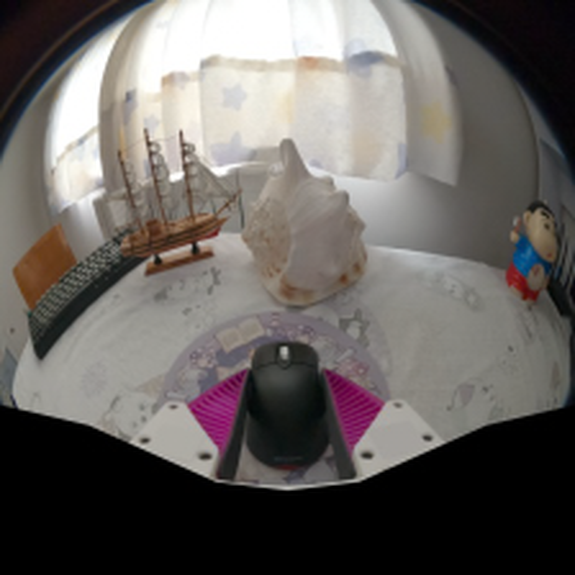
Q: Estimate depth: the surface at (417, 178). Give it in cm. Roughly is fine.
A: Approx. 50 centimeters.
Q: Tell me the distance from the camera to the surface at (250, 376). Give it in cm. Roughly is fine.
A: Approx. 14 centimeters.
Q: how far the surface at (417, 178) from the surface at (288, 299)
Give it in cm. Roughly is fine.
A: Approx. 53 centimeters.
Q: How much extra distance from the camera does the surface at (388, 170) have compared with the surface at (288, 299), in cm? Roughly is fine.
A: Approx. 11 centimeters.
